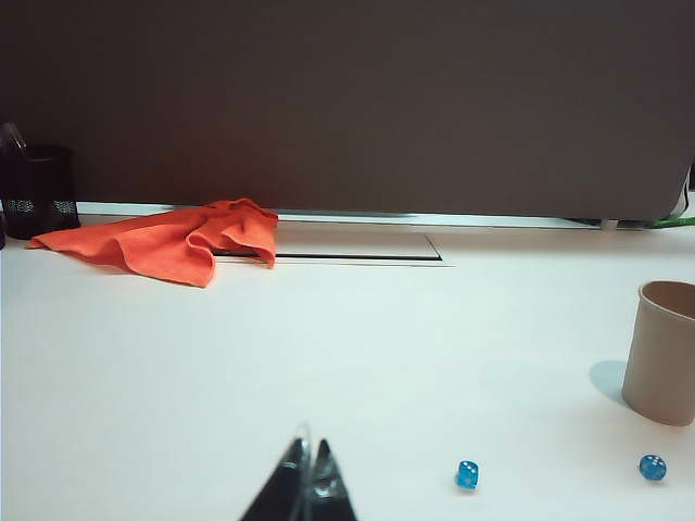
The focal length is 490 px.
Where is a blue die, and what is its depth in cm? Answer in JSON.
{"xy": [467, 478], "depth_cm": 30.6}
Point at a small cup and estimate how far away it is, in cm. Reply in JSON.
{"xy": [659, 375], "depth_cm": 36.8}
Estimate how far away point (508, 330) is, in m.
0.489
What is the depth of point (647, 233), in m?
0.798
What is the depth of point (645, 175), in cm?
76.0
